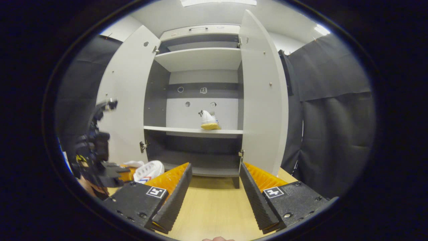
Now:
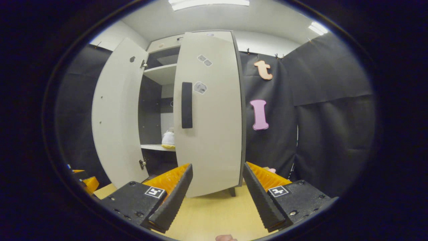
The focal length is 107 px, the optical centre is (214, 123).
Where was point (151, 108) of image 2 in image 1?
[158, 92]
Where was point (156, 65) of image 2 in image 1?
[167, 51]
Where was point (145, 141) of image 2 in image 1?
[149, 123]
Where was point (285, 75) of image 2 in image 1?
[291, 71]
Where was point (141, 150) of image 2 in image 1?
[144, 131]
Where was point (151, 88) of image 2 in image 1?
[160, 73]
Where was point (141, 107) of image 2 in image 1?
[148, 89]
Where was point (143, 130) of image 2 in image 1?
[148, 111]
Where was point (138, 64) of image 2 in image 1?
[151, 49]
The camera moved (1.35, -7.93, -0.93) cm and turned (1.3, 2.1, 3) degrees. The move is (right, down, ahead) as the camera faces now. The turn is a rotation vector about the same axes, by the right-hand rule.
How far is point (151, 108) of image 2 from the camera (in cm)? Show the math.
In image 1: (158, 92)
Lens distortion: too large to triangulate
Estimated depth ~ 57.5 cm
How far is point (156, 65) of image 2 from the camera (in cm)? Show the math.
In image 1: (167, 51)
Lens distortion: too large to triangulate
Estimated depth ~ 53.1 cm
